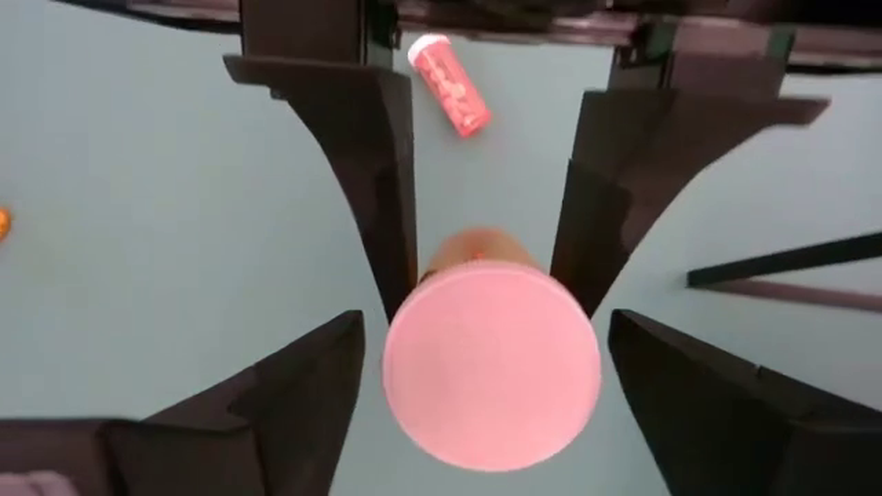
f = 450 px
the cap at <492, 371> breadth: 4 cm.
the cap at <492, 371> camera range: 9 cm.
